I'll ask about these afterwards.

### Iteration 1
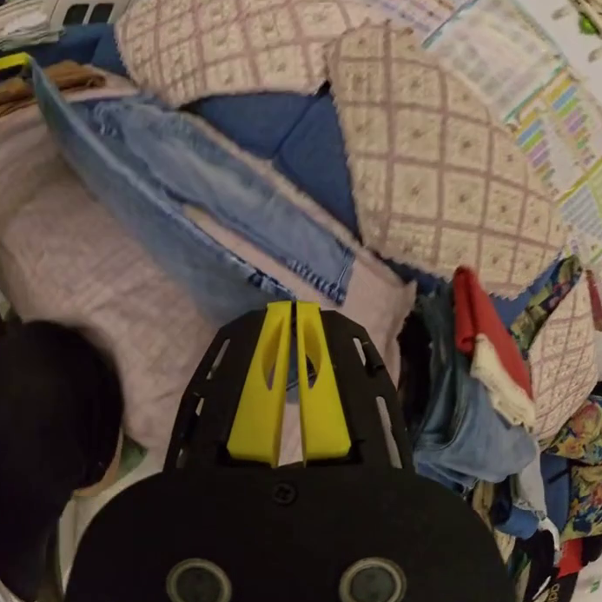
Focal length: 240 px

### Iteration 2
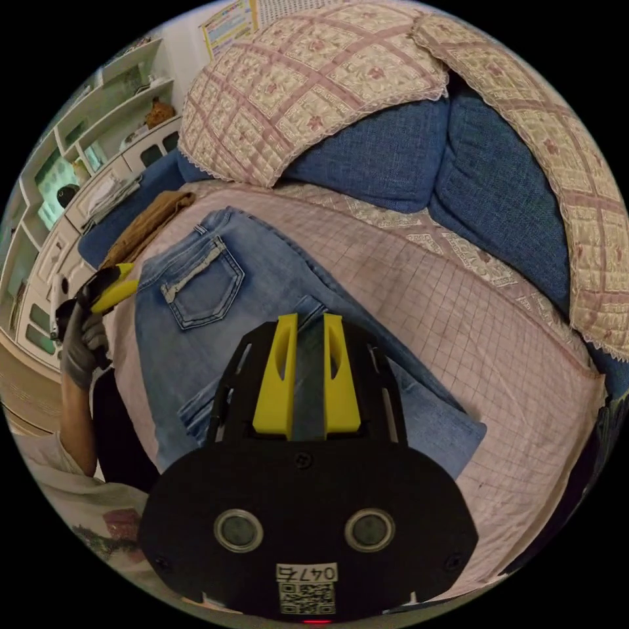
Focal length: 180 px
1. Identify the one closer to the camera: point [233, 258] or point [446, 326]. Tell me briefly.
Point [446, 326], I think.
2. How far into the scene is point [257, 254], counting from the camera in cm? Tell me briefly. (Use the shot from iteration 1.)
Maybe 53.6 centimeters.
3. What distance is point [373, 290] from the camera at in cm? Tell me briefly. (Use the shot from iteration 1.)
Roughly 71.7 centimeters.
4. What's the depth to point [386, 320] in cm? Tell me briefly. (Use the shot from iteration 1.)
About 66.9 centimeters from the camera.
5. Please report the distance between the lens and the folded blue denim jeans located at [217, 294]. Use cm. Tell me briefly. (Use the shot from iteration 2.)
Approximately 29.6 centimeters.
